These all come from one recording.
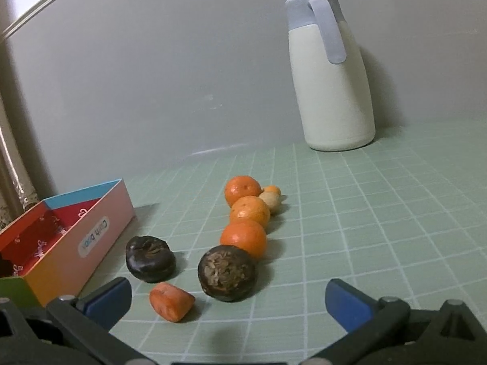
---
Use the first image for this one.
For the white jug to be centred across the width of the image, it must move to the left.
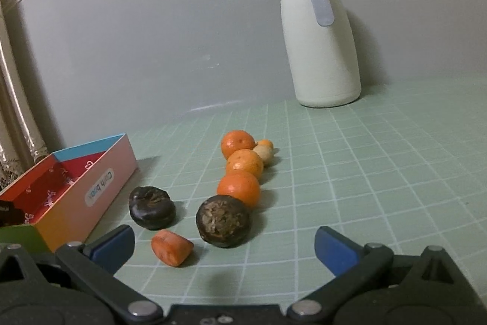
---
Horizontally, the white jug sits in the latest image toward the right.
